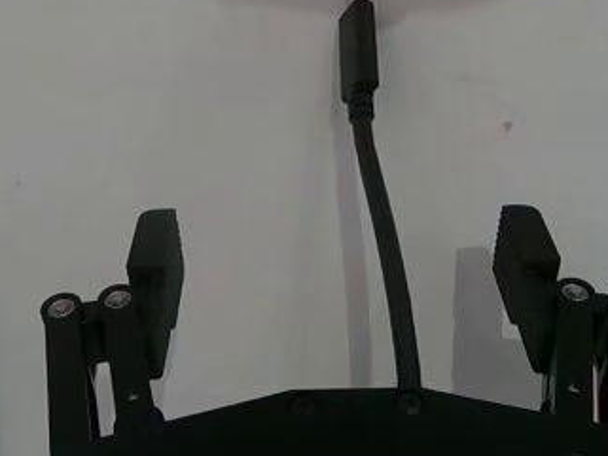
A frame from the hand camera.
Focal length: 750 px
> Give me the depth of pixel (239, 309).
A) 0.339m B) 0.485m C) 0.166m D) 0.237m
D
> Give me the depth of pixel (436, 207).
A) 0.129m B) 0.216m
B
> Give me the depth of pixel (10, 61).
A) 0.116m B) 0.290m C) 0.457m D) 0.184m
B
